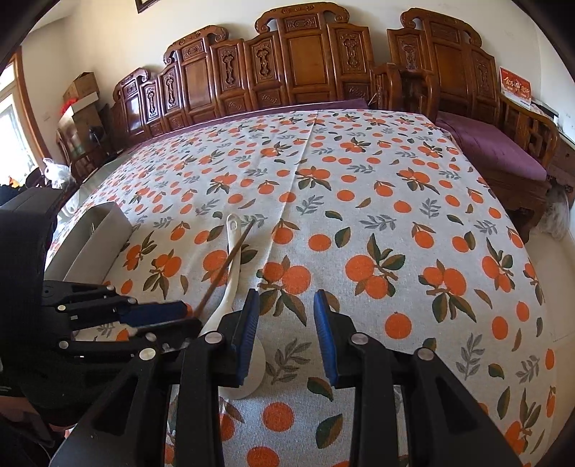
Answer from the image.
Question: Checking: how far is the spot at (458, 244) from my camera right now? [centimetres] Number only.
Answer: 17

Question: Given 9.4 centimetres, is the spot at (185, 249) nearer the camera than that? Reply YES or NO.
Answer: NO

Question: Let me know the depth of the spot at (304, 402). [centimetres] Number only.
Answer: 12

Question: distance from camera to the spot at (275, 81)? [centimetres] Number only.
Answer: 99

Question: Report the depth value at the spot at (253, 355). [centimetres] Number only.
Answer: 14

